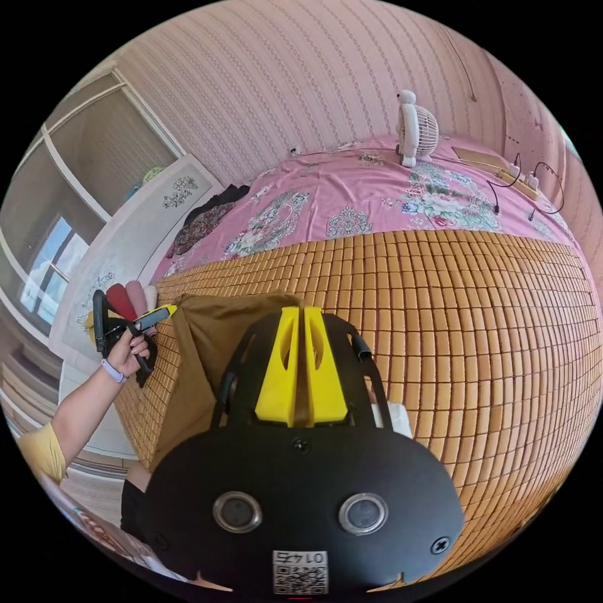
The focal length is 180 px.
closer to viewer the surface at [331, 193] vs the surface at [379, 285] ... The surface at [379, 285]
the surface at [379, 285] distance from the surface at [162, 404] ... 61 centimeters
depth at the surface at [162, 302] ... 65 centimeters
